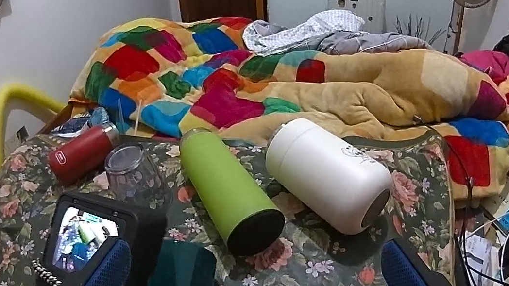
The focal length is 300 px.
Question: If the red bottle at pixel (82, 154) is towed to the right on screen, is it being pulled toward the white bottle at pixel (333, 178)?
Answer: yes

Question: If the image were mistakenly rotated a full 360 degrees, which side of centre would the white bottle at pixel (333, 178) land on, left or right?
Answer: right

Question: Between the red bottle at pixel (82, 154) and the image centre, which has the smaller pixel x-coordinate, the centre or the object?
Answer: the object

